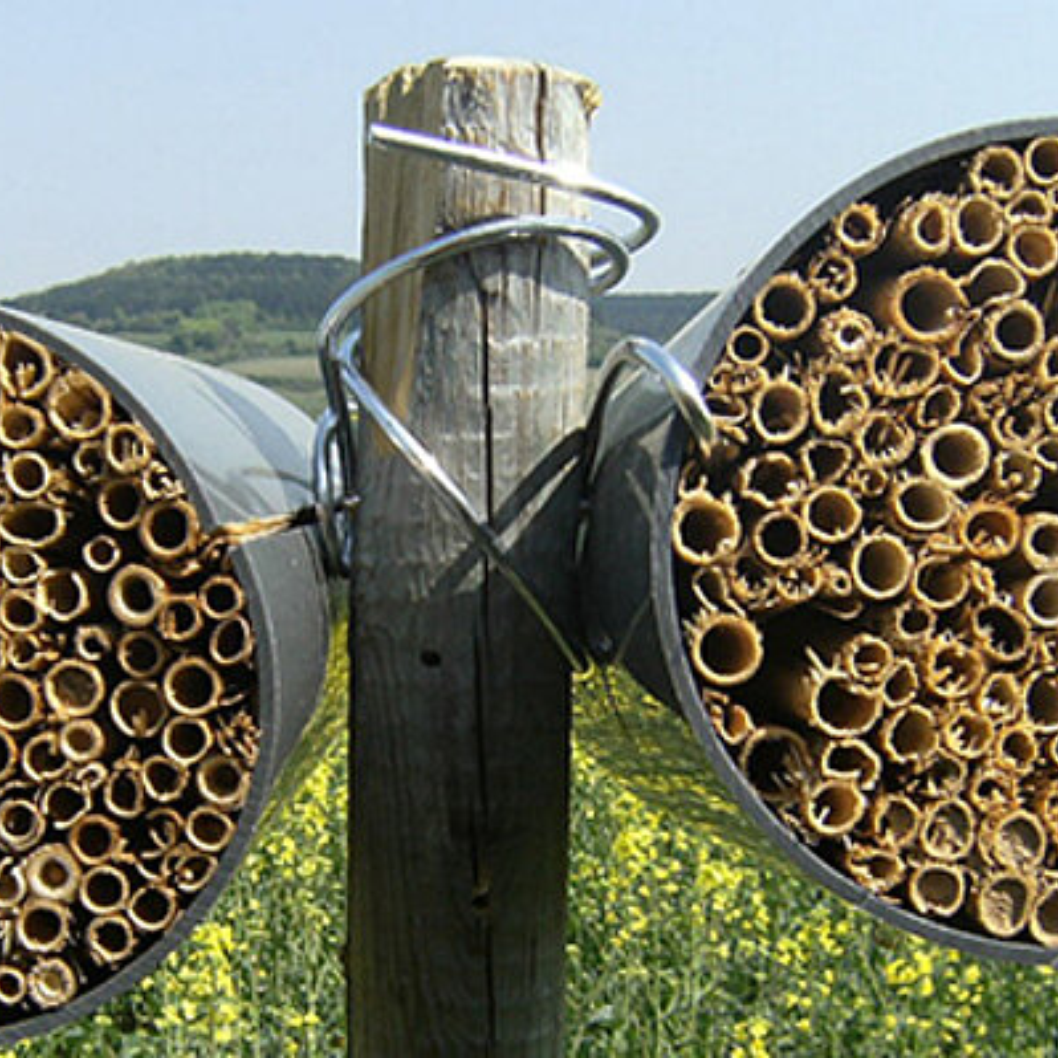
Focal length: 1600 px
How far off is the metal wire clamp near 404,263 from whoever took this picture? Approximately 30.3 cm.
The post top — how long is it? Approximately 4.4 cm.
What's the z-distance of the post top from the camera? Approximately 30.5 cm.
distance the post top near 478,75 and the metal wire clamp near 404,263 Approximately 3.9 cm.
